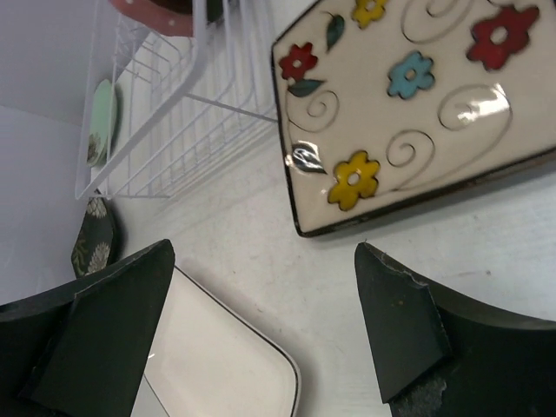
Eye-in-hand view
**What's the depth to the spot at [129, 296]? Reply in plain English.**
Estimated at 4.1 in.

**If you measured straight from the spot at [435, 254] to the spot at [76, 38] with a ruler, what would you get? Reply in plain English.**
29.9 in

**Give me the depth of the spot at [73, 98]. Reply in plain English.**
Roughly 31.6 in from the viewpoint.

**How far does the spot at [517, 28] lie from the point of view of this shot? Reply in plain English.**
Depth: 7.8 in.

**In this picture, how far from the camera is the spot at [435, 254]? Reply in plain English.**
Its depth is about 8.9 in.

**3 in — is the spot at [529, 85] closer than that to the camera?**
no

**In the actual world, the spot at [529, 85] is how far from the spot at [129, 296]? Reply in plain English.**
It comes to 9.0 in.

**Need depth of the spot at [37, 393] from the camera. Reply in plain English.**
Somewhere near 2.7 in.

